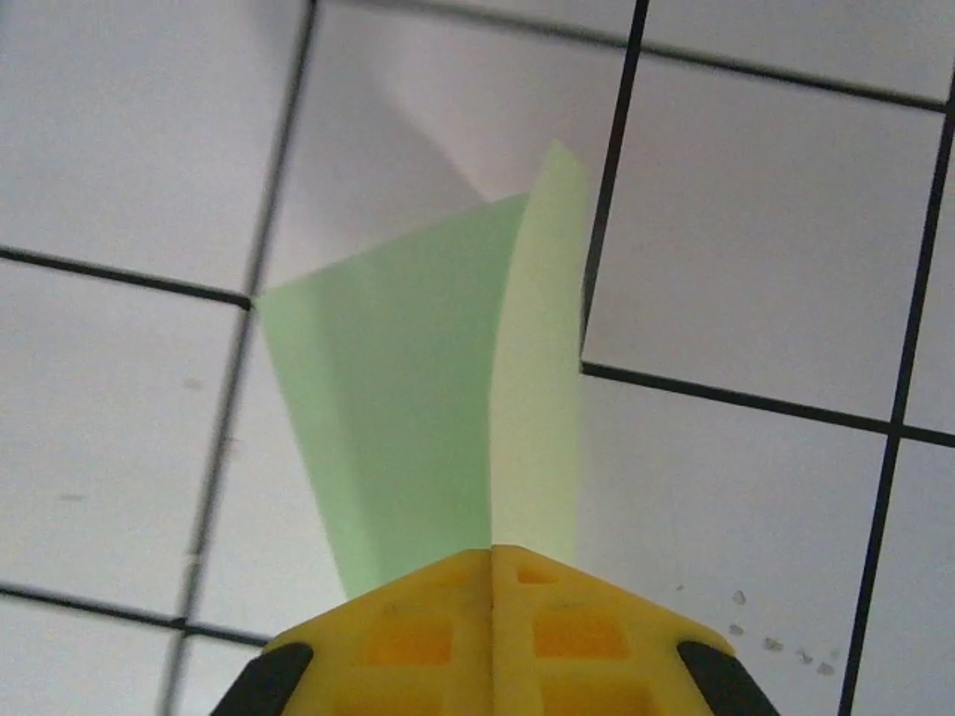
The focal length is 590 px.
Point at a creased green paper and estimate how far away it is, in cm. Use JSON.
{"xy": [426, 351], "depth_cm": 17.5}
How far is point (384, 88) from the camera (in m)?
0.180
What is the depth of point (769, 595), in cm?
17.6
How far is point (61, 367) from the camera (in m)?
0.178
